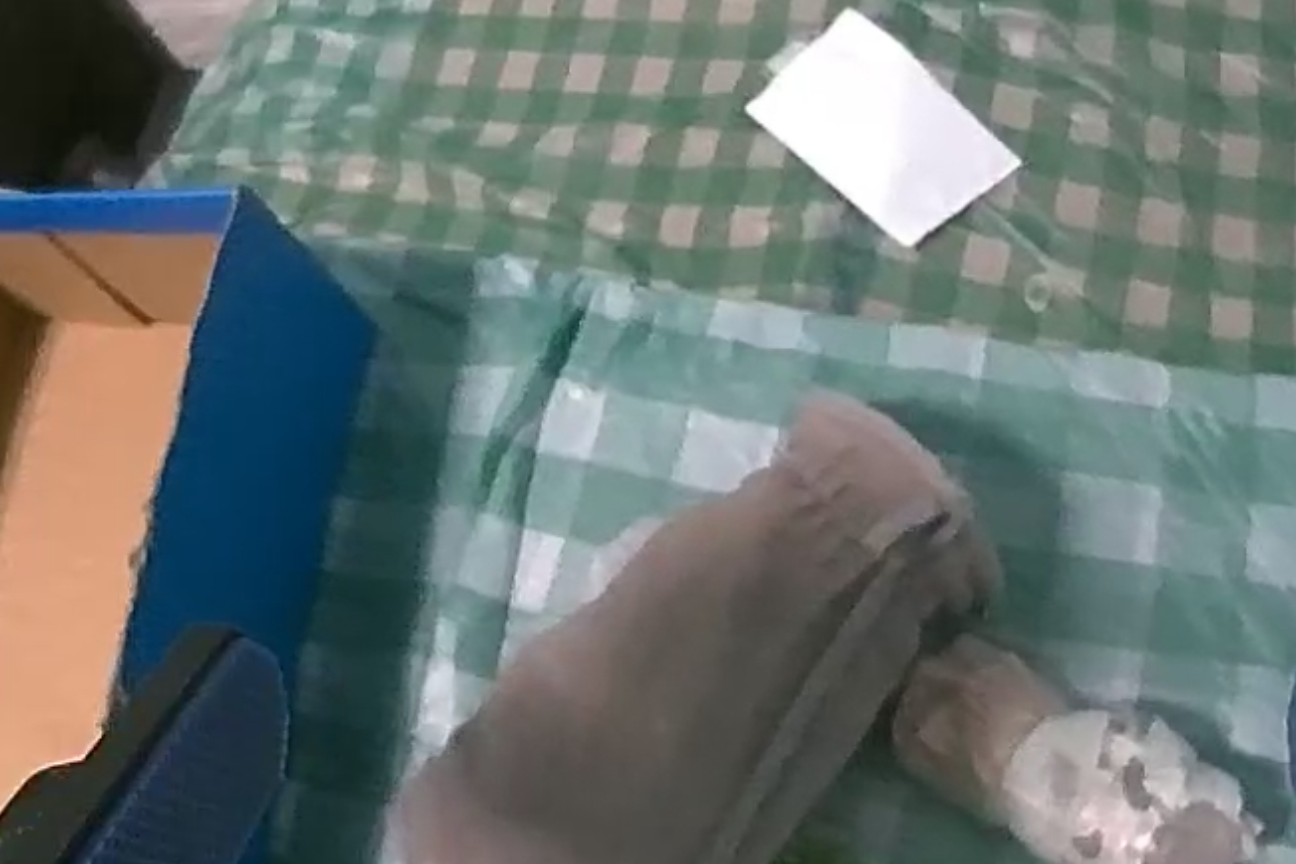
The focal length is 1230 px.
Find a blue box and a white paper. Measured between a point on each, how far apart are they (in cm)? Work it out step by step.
Blue box: pixel (64, 442), depth ≈ 49.9 cm
White paper: pixel (851, 102), depth ≈ 91.1 cm
Gap in the image plane ≈ 44.0 cm
Depth gap = 91.1 − 49.9 = 41.2 cm
Total distance = √(gap in the image plane² + depth gap²) = √(44.0² + 41.2²) = 60.3 cm
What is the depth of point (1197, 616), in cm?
39.5
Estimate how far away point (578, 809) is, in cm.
33.7
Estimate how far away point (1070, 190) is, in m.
0.867
